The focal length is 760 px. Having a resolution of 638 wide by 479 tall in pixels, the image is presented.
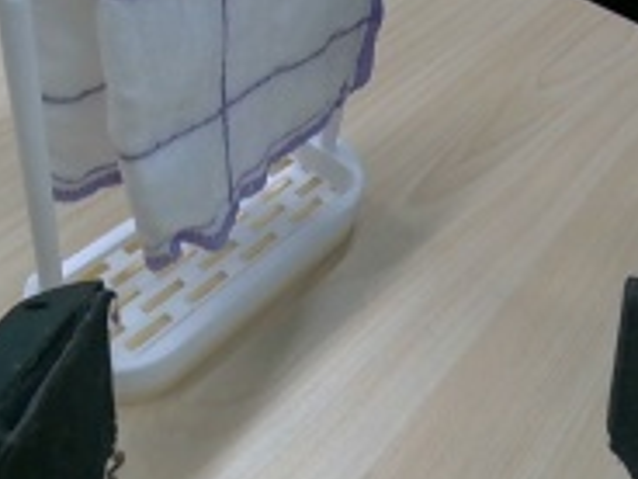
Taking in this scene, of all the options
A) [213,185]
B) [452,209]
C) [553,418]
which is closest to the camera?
[213,185]

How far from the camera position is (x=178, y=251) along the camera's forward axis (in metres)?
0.23

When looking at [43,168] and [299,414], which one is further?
[299,414]

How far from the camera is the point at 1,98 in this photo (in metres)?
0.38

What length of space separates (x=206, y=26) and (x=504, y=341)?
19.6cm

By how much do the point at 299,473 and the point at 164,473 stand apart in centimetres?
4.8

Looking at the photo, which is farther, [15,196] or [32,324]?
[15,196]

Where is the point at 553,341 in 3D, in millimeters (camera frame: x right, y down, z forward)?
(102, 45, 328)

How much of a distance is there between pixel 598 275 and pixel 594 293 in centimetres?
1.3

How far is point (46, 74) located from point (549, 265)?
25.3cm

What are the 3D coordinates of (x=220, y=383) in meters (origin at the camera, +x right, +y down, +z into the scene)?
(-0.038, 0.055, 0.287)

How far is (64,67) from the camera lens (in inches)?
7.48

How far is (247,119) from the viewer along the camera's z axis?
0.23 meters

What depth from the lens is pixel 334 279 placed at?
332mm

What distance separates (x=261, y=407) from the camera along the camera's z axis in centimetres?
28.2

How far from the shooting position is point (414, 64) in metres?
0.46

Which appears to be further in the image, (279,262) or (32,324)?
(279,262)

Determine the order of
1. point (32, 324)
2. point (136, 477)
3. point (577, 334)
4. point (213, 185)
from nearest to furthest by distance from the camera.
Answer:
point (32, 324) → point (213, 185) → point (136, 477) → point (577, 334)

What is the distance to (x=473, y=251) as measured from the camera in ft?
1.18

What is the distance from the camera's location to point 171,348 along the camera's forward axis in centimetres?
26.5

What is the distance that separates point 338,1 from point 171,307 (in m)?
0.13

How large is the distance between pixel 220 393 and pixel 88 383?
200 millimetres

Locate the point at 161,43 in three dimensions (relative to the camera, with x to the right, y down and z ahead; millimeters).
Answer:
(-38, -46, 180)
